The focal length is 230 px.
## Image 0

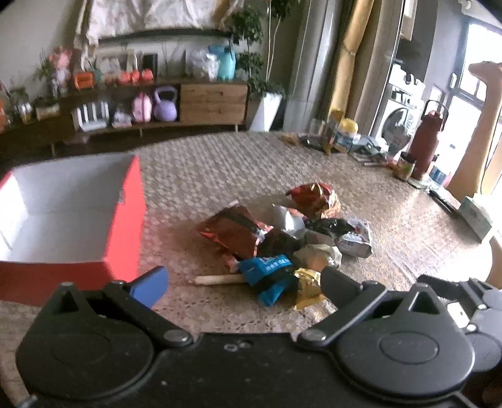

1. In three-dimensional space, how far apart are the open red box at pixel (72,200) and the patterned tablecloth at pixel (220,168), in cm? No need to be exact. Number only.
33
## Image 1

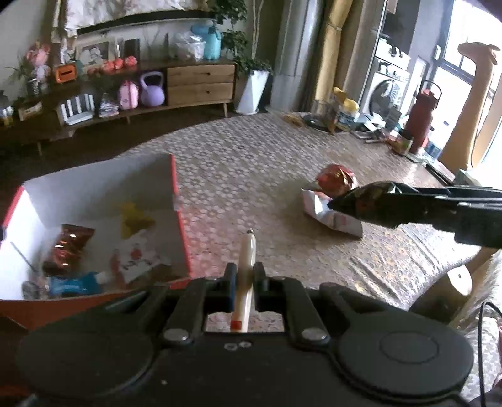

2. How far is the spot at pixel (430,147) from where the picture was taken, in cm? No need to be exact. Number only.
65
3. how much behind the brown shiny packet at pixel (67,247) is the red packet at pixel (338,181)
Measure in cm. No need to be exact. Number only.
16
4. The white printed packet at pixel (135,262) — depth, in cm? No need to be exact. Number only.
27
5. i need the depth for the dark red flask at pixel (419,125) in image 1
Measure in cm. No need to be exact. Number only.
64
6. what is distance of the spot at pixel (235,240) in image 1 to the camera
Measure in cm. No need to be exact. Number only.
36
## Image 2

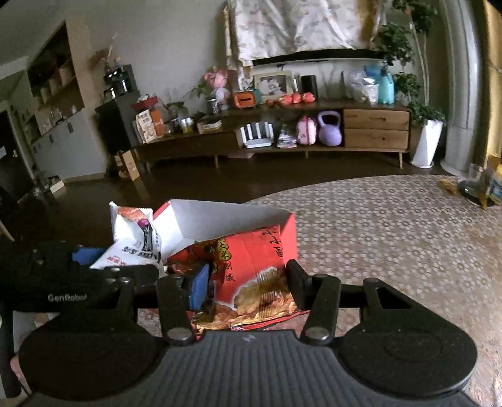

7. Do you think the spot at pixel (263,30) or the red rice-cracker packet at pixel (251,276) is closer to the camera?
red rice-cracker packet at pixel (251,276)
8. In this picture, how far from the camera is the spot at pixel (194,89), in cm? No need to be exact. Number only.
195
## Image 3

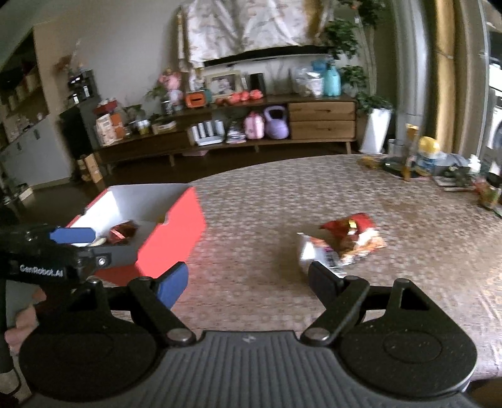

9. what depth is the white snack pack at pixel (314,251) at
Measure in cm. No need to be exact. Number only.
37
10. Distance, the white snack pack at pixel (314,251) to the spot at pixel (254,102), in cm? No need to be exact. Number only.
156
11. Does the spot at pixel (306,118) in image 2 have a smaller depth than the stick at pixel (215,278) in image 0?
no
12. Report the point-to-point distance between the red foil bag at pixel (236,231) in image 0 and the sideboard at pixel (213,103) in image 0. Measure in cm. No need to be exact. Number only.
149
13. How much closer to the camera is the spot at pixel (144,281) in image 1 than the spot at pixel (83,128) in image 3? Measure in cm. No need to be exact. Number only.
163
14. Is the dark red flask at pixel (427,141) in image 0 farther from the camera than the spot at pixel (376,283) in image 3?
yes
